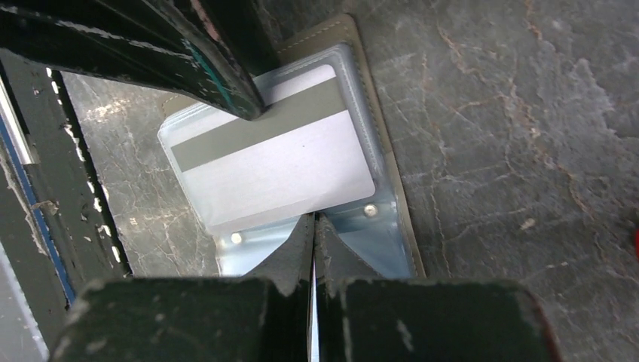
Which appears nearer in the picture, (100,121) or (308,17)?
(308,17)

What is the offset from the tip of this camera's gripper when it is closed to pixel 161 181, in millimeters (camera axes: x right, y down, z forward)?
(-87, -17, 34)

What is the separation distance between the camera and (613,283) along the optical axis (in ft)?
0.398

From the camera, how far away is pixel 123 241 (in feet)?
0.675

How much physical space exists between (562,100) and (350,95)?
7.4 centimetres

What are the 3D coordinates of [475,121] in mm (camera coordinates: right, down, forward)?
(60, -23, 124)

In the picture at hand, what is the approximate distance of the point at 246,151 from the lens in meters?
0.139

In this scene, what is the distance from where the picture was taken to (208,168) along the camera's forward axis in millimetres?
147

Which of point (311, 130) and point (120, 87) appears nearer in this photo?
point (311, 130)

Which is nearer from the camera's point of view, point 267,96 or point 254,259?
point 267,96

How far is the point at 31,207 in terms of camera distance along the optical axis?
22.0 centimetres

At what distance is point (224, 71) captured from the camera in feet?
0.338

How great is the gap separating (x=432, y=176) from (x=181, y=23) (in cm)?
10.4

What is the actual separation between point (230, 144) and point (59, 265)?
0.189 m

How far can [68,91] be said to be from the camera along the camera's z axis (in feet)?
0.627

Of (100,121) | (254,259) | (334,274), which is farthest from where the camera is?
(100,121)

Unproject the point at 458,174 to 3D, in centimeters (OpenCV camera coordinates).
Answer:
(5.6, -0.3, 13.0)

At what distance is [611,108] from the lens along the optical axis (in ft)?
0.358

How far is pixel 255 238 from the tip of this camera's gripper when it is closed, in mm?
33

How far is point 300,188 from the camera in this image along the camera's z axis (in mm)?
137

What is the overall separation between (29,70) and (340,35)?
196mm

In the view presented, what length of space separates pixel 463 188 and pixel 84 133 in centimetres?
21.2

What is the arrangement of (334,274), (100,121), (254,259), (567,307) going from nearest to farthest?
1. (334,274)
2. (567,307)
3. (254,259)
4. (100,121)

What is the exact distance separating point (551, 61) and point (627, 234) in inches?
2.66

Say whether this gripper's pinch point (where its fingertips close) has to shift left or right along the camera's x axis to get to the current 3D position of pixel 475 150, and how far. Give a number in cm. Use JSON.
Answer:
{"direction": "right", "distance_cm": 6.3}

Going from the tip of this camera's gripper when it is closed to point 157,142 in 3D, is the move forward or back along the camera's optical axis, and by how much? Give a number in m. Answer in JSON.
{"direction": "forward", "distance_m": 0.028}

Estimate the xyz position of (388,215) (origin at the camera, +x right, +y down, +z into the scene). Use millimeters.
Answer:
(30, 14, 137)
